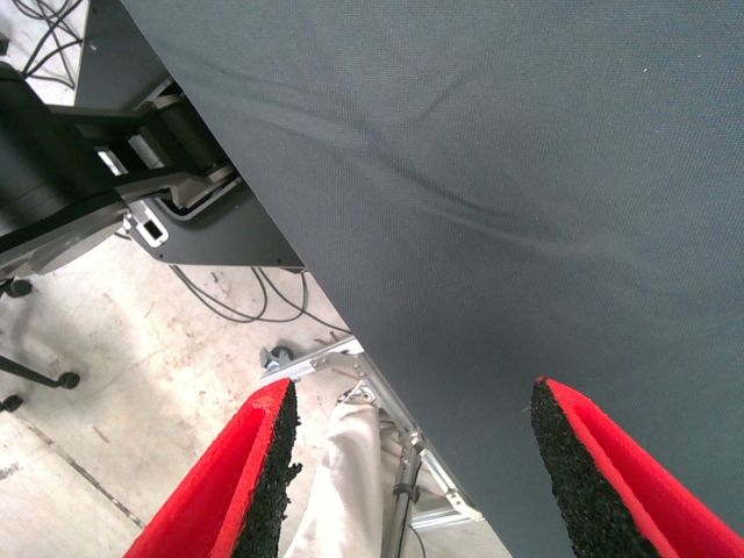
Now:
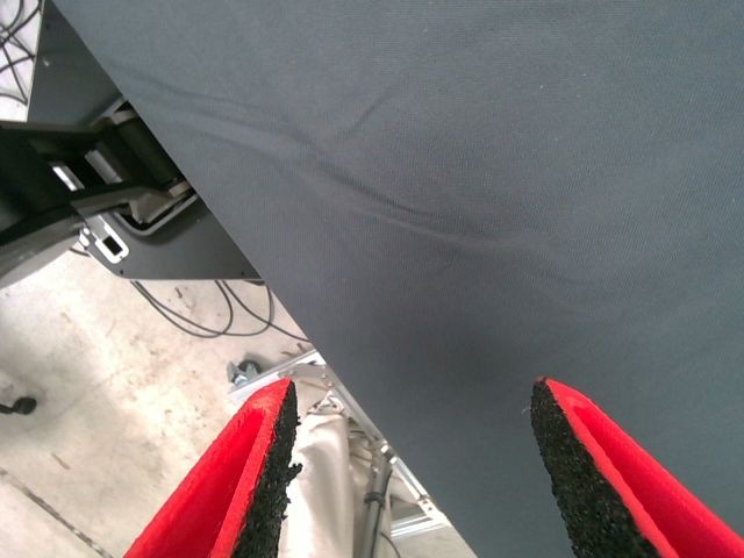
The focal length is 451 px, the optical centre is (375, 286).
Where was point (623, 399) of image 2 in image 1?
[708, 424]
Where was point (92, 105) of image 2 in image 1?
[137, 89]
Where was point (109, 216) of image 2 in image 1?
[151, 201]
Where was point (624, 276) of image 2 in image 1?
[724, 289]
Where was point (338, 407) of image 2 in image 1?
[370, 397]
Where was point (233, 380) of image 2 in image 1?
[265, 366]
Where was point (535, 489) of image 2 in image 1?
hidden
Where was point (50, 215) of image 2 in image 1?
[95, 201]
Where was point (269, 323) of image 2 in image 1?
[302, 310]
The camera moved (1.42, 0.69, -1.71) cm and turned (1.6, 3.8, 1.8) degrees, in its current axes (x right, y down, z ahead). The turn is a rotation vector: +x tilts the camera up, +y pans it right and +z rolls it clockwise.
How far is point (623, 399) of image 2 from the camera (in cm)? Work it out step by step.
Same point in image 1: (708, 424)
Lens distortion: small
With the camera's turn undone = (708, 424) rotated by (-1.6, -3.8, -1.8) degrees = (671, 422)
Parallax in x = 671 - 623 = 48 px
Pixels from centre = 671 - 375 = 296 px
Depth = (focal length × move right - pixels from centre × move ahead) / parallax = (451 × 1.42 - 296 × (-1.71)) / 48 = (640.42 - (-506.16)) / 48 = 1146.58 / 48 = 23.9 cm
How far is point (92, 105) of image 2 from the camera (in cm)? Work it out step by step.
Same point in image 1: (137, 89)
Lens distortion: small
With the camera's turn undone = (137, 89) rotated by (-1.6, -3.8, -1.8) degrees = (94, 105)
Parallax in x = 94 - 92 = 2 px, too small to triangulate
Depth by eye ≈ 82.9 cm
